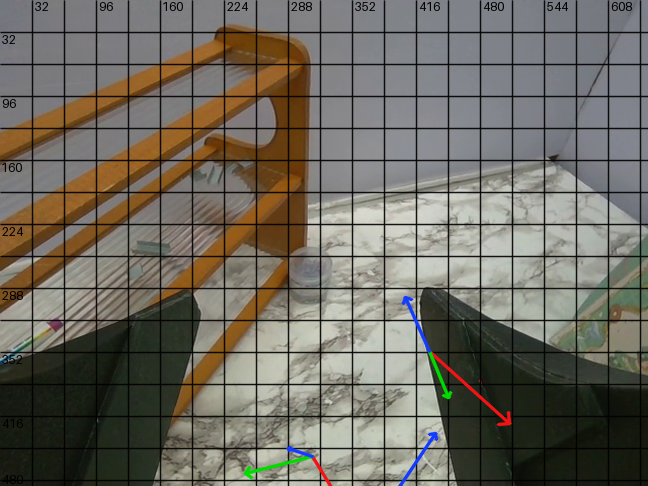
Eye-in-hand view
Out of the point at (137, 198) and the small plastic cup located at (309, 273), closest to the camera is the point at (137, 198).
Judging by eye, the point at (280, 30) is 49 cm from the camera.
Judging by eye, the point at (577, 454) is 6 cm from the camera.
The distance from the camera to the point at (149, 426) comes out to 11 cm.
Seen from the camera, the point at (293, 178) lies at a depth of 47 cm.
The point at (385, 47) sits 55 cm from the camera.
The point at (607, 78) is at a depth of 73 cm.
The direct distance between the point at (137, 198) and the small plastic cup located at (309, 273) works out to 22 cm.
